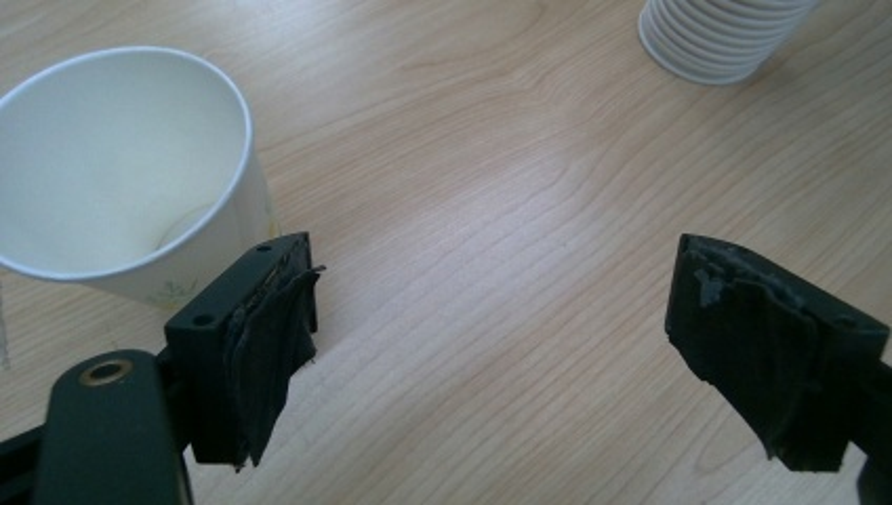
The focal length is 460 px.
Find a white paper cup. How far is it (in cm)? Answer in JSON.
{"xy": [137, 209], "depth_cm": 17.2}
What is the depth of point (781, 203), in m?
0.22
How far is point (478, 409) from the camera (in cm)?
17.3
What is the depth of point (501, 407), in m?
0.17
